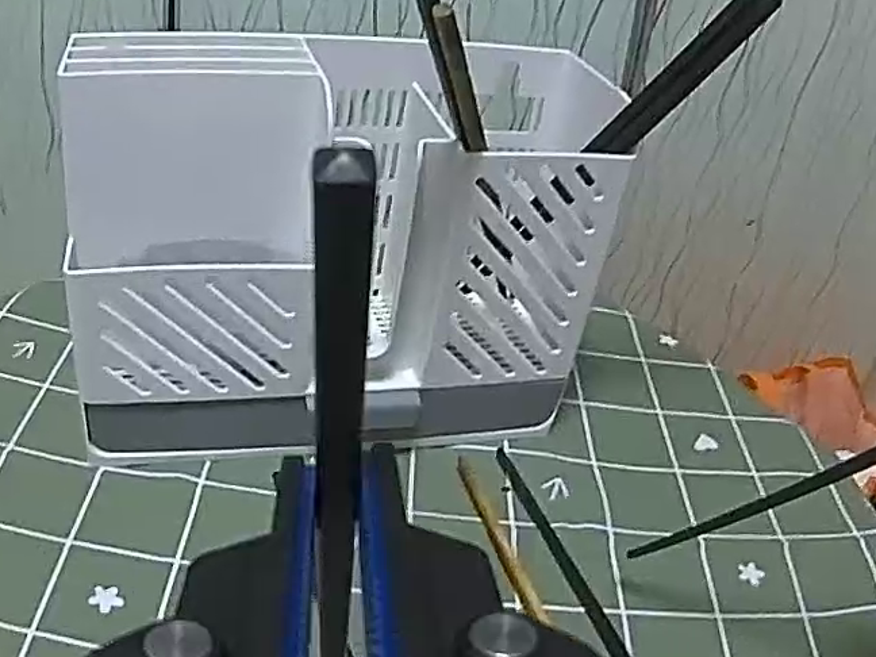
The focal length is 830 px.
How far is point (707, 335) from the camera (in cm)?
88.4
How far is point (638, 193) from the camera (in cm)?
80.4
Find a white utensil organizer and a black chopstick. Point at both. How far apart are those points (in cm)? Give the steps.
White utensil organizer: at (188, 135), depth ≈ 32.2 cm
Black chopstick: at (579, 580), depth ≈ 33.7 cm
Gap in the image plane ≈ 25.1 cm
Depth gap = 33.7 − 32.2 = 1.5 cm
Distance = √(gap in the image plane² + depth gap²) = √(25.1² + 1.5²) = 25.1 cm
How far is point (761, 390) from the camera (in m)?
0.734
